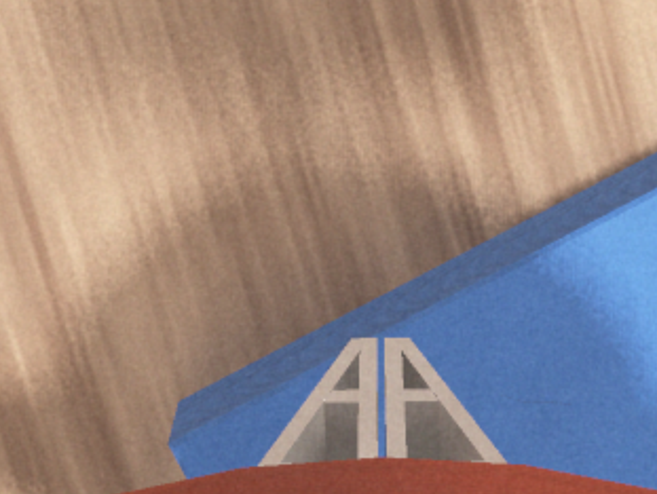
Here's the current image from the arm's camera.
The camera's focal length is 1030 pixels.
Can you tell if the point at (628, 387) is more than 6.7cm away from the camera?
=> yes
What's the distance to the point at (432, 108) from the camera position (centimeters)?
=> roughly 14.7cm
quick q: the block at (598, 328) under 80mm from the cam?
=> no
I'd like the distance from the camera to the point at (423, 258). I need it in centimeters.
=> roughly 15.0cm
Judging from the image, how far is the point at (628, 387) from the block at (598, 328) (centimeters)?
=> roughly 0.9cm
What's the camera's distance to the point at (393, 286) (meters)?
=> roughly 0.150m
